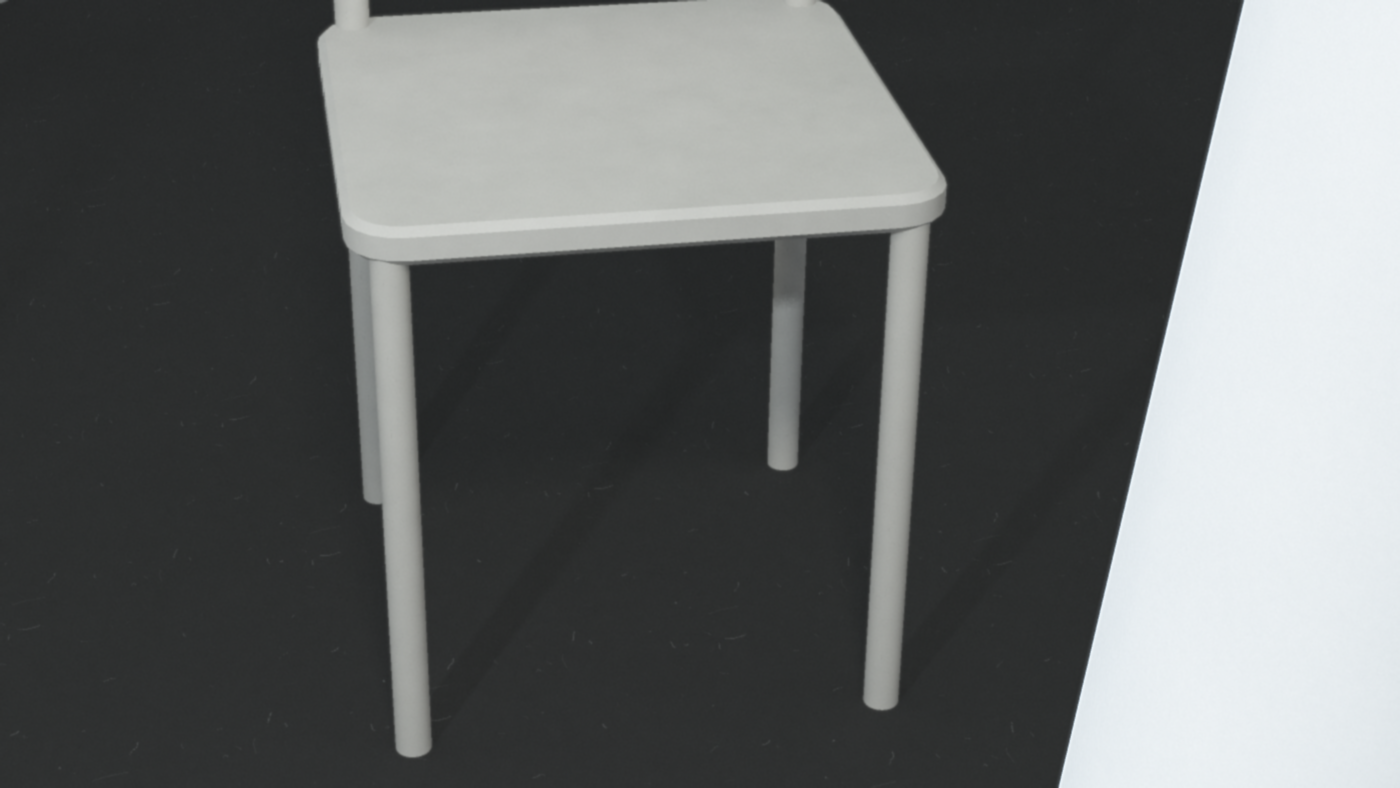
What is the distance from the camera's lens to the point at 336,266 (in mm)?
2697

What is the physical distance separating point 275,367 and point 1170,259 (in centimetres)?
98.5

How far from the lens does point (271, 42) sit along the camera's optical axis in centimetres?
326.6

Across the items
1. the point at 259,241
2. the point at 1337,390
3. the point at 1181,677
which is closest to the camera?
the point at 1337,390

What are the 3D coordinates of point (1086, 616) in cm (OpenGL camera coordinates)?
(33.2, -19.1, -213.5)

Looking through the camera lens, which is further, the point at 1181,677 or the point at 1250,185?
the point at 1181,677

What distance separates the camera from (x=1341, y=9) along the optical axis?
0.199 metres

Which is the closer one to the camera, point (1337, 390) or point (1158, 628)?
point (1337, 390)

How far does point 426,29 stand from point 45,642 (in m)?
0.603

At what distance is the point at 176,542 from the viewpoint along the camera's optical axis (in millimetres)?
2214

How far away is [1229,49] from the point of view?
10.815 feet

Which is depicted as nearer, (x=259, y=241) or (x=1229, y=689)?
(x=1229, y=689)

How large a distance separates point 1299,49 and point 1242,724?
2.52 inches

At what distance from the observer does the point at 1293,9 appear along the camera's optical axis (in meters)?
0.204

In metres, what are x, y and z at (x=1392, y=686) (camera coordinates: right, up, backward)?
(0.061, -0.026, -0.218)

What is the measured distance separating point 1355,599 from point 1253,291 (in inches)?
1.11

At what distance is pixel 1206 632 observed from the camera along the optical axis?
22.9 cm

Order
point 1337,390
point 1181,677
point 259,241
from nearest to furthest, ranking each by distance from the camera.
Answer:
point 1337,390 → point 1181,677 → point 259,241

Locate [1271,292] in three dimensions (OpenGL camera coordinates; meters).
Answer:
(0.049, 0.009, -0.213)

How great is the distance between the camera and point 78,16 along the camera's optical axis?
10.948 ft

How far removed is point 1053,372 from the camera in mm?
2513

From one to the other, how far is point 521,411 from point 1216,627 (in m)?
2.211

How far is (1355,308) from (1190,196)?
107.96 inches
